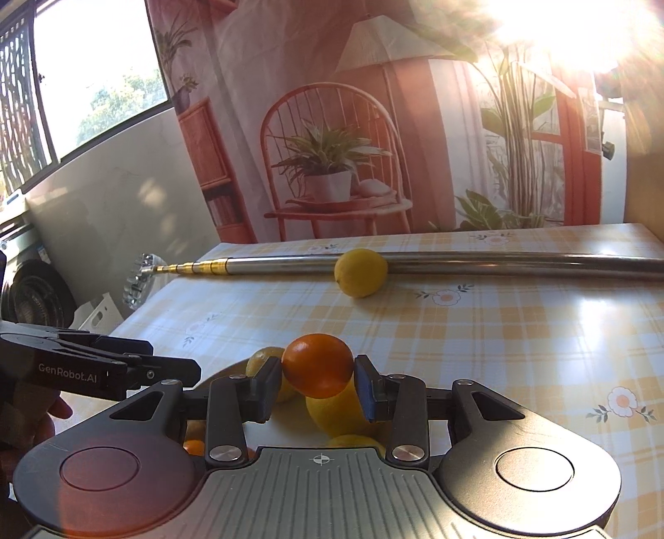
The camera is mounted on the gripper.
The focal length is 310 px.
> Figure out whether pixel column 57, row 306 or pixel column 490, row 345 is nearer the camera. Format: JSON
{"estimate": "pixel column 490, row 345"}
> Please give distance of pixel column 164, row 71 from the yellow fruit at column 332, row 411. Measure in inches. Format: JSON
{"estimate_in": 47.2}
> How far is the yellow fruit at column 332, row 411 from where the picture was taken? Measure in inches. Format: JSON
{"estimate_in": 7.1}
> Which one is farther, camera-wise: pixel column 521, row 191 or pixel column 133, row 71? Format: JSON
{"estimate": "pixel column 133, row 71"}
> How far does pixel column 57, row 306 sit from pixel column 490, row 345? Measure in inches. Format: JSON
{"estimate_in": 63.1}
